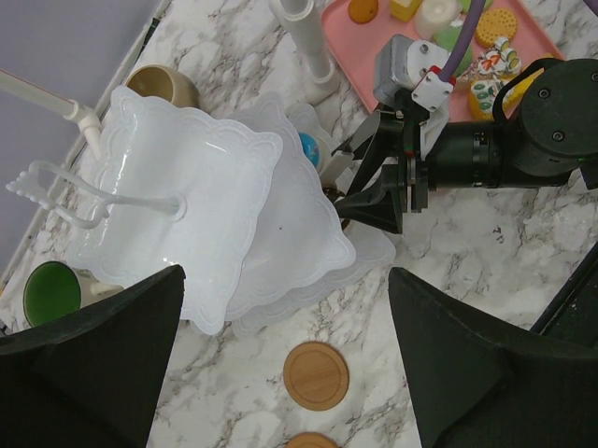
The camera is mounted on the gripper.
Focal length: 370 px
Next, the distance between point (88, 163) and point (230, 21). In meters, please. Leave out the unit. 0.337
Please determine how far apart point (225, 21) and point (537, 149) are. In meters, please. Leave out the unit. 0.520
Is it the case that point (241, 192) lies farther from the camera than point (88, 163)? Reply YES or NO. NO
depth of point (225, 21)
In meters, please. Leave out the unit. 0.571
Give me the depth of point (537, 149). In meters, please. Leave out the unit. 0.219
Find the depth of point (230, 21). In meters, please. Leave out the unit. 0.568
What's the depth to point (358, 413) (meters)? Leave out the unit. 0.475
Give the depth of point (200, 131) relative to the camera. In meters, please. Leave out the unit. 0.269
